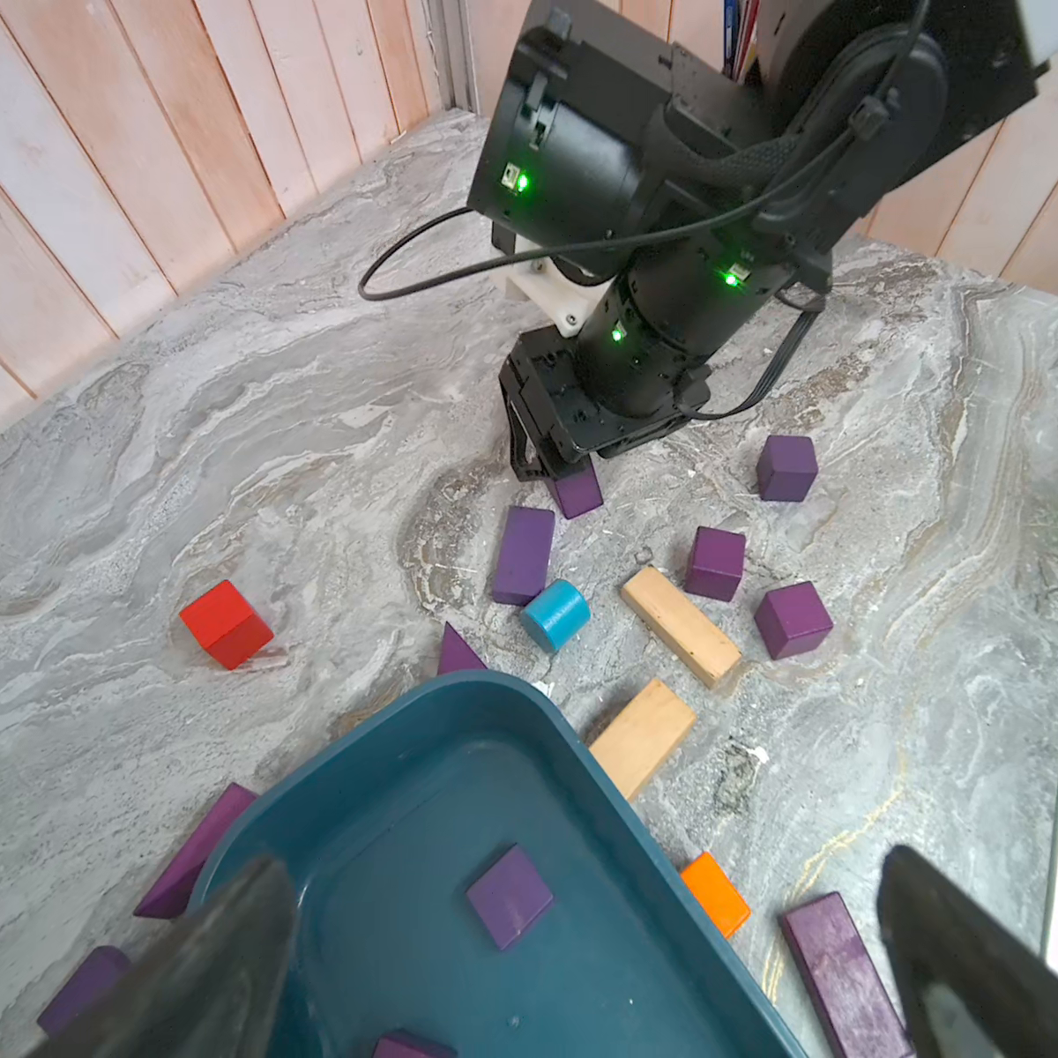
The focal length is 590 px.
The physical width of the purple cube at (796, 622) comes out to 3.7 cm.
Measured from the camera, the farther of the purple cube at (796, 622) and the purple brick at (508, 894) is the purple cube.
The purple brick at (508, 894) lies at a distance from the purple cube at (796, 622) of about 19.4 cm.
